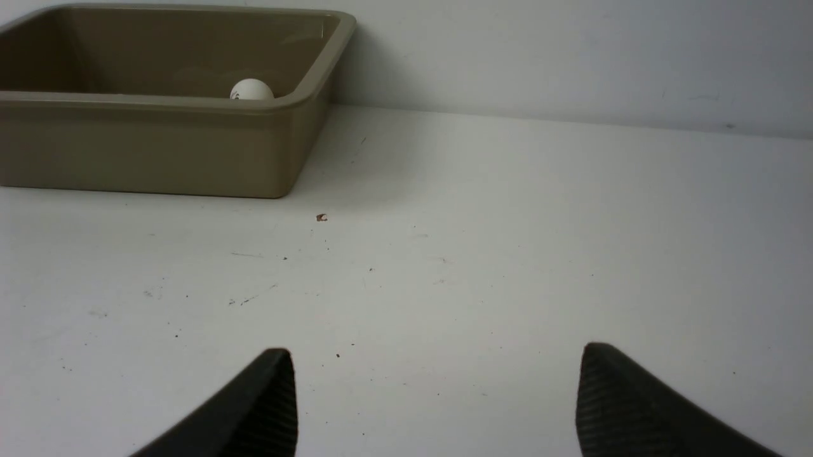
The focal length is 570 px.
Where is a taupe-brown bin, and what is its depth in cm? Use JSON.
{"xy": [122, 121], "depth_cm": 39.6}
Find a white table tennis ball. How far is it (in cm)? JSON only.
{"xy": [252, 84], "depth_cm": 53.4}
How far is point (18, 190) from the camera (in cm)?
46.2
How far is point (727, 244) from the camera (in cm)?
40.2
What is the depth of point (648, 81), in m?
0.538
